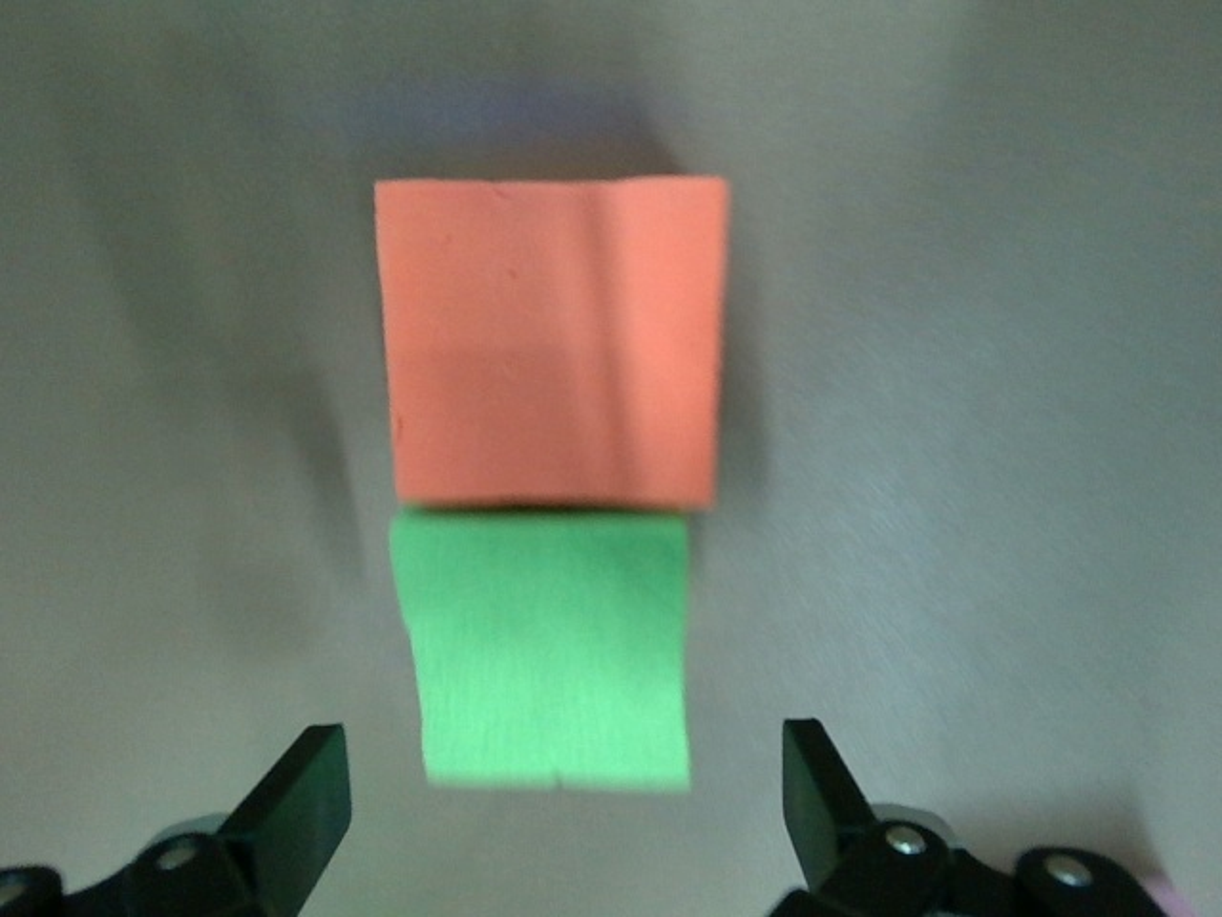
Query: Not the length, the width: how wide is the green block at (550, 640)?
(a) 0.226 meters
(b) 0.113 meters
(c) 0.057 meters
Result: c
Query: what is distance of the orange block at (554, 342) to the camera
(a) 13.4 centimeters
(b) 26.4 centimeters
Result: a
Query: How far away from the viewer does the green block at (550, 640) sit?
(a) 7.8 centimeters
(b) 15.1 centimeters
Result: b
